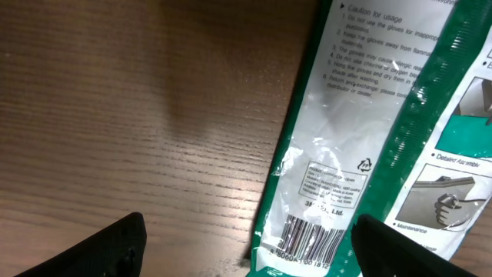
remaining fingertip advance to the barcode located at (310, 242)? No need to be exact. approximately 4 centimetres
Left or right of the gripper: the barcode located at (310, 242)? right
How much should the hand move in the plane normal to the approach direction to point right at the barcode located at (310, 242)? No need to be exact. right by 4 centimetres, down by 6 centimetres
